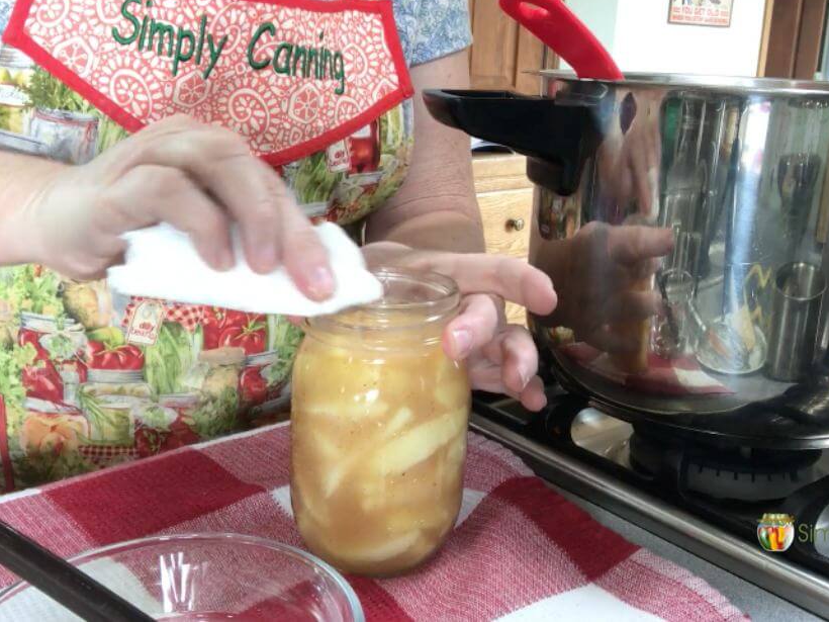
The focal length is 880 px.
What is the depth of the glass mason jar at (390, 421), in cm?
41.7
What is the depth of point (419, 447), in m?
0.416
